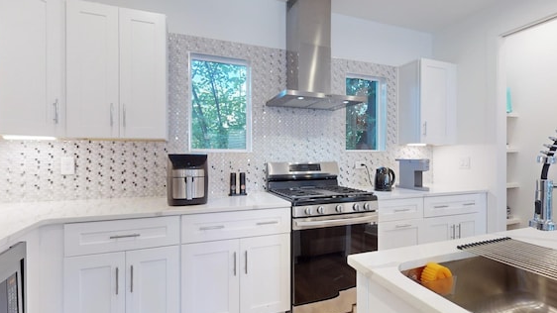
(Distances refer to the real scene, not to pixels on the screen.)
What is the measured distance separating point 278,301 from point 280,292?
0.06m

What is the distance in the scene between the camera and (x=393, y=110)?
123 inches

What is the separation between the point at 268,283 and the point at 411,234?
4.64 ft

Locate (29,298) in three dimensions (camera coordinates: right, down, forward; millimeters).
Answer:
(-1317, 751, 1376)

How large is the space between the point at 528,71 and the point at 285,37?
2.83 metres

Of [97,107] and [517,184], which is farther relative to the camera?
[517,184]

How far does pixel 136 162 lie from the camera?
7.01ft

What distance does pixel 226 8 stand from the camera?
7.85 ft

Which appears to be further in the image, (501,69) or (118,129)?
(501,69)

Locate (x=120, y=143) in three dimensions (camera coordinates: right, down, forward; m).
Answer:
(-1.28, -0.11, 2.10)

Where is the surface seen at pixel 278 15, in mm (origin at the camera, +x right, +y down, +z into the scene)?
(-5, -1398, 2573)

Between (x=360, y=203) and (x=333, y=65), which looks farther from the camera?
(x=333, y=65)

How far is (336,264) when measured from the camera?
204cm

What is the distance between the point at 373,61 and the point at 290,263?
2.40 metres

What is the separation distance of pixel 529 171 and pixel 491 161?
67 cm

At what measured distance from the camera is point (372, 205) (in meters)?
2.18

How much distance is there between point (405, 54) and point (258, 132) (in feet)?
7.04

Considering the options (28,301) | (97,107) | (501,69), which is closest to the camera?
(28,301)

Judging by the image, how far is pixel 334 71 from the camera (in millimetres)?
2836

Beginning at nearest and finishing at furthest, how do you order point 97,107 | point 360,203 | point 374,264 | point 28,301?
point 374,264 < point 28,301 < point 97,107 < point 360,203

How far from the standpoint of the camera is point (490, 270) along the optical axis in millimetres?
939

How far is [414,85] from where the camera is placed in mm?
2922

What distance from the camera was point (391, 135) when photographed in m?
3.11
